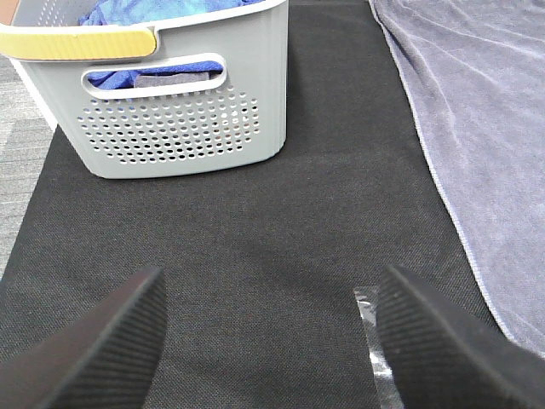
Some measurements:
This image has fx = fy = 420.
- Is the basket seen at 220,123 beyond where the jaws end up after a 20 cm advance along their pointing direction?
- Yes
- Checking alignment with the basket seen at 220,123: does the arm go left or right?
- Left
